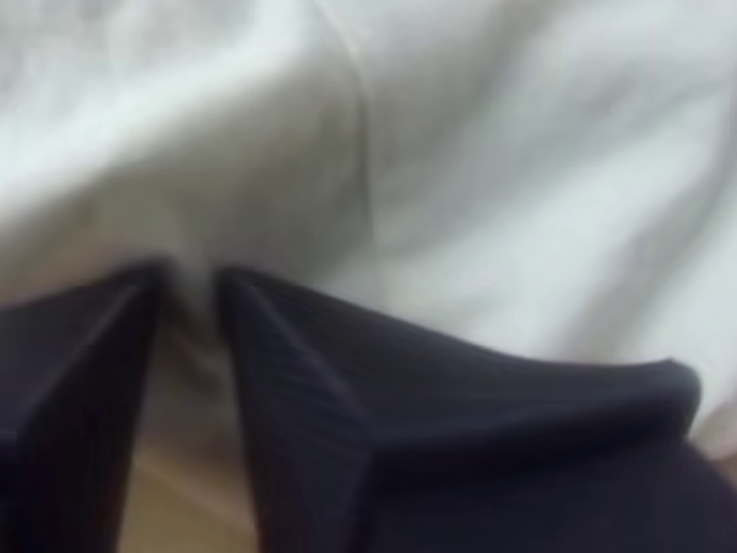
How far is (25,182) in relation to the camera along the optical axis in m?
0.10

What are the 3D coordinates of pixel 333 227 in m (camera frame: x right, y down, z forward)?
(-0.007, -0.009, 0.119)

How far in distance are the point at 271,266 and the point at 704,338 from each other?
10.0cm

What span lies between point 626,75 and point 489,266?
0.171ft

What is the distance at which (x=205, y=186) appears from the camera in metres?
0.10

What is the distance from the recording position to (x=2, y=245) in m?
0.10

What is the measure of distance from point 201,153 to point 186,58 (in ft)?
0.06

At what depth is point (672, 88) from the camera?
5.14 inches

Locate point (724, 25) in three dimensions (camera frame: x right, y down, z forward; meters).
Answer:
(0.093, -0.053, 0.133)

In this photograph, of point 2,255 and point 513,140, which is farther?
point 513,140

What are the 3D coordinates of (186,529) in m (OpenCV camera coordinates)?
(-0.035, 0.056, 0.126)

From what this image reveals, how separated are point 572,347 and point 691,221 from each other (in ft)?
0.13

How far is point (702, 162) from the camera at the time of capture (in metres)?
0.13

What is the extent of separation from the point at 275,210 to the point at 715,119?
0.10m

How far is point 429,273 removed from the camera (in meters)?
0.12

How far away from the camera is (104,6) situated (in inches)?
4.06

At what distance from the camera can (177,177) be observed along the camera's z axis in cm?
10.3

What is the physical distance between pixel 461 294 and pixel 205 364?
5.0cm

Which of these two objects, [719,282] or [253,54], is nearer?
[253,54]

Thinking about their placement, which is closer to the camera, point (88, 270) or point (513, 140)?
point (88, 270)

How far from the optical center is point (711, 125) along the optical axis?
132mm
